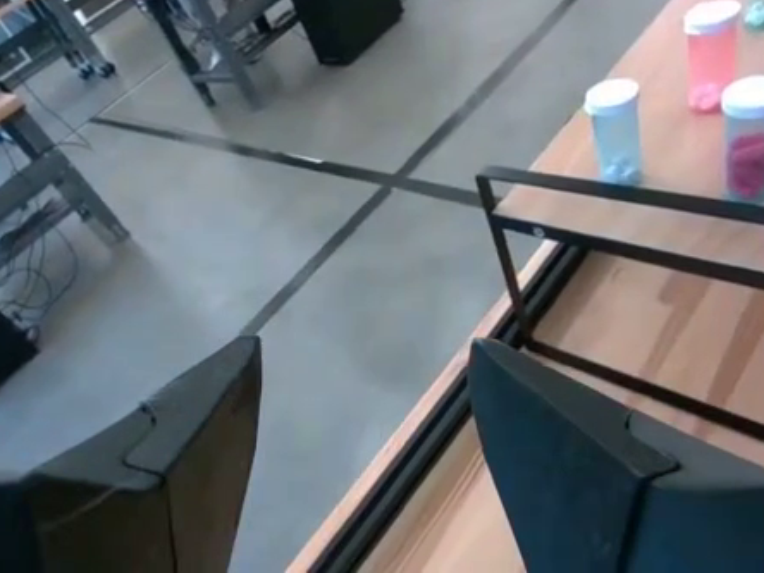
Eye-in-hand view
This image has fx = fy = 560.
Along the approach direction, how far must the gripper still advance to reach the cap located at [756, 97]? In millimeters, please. 167 mm
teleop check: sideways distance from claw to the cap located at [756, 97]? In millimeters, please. right 186 mm
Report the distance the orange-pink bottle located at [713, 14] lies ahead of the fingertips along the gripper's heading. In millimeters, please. 246 mm
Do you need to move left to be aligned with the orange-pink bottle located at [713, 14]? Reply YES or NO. NO
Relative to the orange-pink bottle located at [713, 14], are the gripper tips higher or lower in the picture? lower
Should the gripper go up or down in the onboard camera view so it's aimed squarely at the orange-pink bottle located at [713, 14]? up
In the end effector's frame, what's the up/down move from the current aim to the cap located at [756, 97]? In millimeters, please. up 43 mm
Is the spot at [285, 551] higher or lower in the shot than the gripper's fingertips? lower
